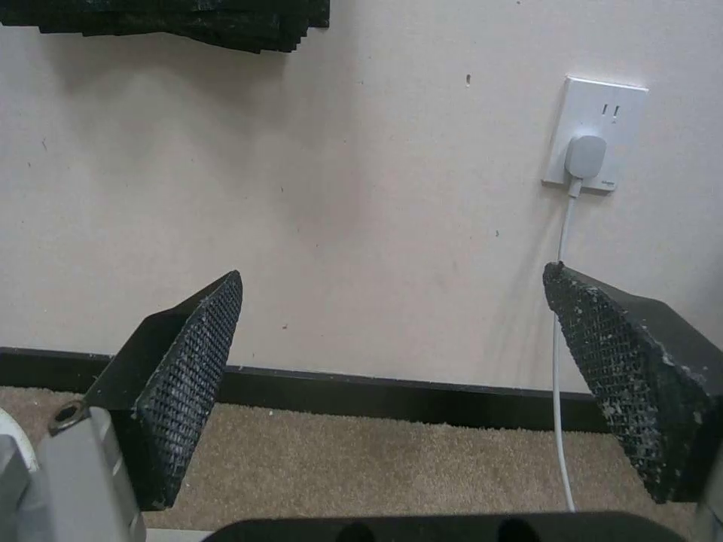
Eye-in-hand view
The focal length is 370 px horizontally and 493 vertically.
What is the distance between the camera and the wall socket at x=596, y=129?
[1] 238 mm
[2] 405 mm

[2]

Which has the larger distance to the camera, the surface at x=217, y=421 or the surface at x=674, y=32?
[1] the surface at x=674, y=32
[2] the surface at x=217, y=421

[2]

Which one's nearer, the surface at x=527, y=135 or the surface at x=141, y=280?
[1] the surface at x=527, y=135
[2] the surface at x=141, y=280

[1]

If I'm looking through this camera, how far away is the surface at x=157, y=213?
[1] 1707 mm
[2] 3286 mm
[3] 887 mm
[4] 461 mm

[4]

